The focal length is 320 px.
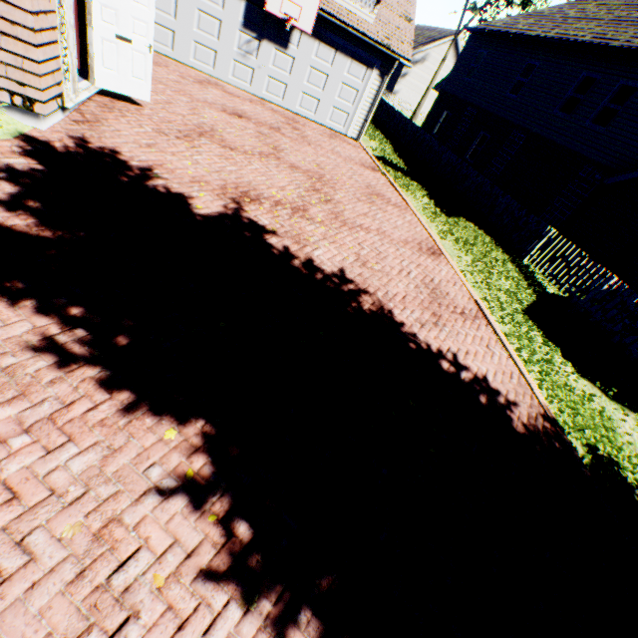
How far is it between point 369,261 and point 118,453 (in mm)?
5809

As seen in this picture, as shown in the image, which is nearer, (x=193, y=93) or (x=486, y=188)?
(x=193, y=93)

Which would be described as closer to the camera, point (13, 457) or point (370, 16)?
point (13, 457)

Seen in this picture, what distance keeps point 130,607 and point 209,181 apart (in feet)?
22.2

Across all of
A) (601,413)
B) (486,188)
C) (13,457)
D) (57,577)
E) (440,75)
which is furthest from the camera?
(440,75)

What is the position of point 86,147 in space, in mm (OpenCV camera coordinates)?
(-4253, -3142, 5828)

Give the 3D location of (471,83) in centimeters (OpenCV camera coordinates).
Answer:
(972, -1507, 2039)

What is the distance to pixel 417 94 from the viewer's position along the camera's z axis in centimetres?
4581

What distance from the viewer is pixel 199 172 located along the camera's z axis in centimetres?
686

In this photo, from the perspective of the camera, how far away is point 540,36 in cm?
1596

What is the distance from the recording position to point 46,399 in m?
3.08

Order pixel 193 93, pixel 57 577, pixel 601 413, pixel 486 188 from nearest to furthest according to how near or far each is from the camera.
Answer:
pixel 57 577, pixel 601 413, pixel 193 93, pixel 486 188

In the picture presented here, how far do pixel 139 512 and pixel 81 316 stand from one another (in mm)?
2291

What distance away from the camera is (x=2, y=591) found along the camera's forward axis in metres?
2.28

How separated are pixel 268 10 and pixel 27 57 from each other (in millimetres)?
9877

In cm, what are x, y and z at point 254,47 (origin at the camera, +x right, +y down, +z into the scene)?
(-249, -1053, 1237)

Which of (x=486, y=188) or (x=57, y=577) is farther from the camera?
(x=486, y=188)

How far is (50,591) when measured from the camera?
2363 mm

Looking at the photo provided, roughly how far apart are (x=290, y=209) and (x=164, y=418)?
545cm

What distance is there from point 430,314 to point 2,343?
6676 mm

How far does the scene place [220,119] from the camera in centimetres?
973

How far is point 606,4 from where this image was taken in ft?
53.5

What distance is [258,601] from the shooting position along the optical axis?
110 inches
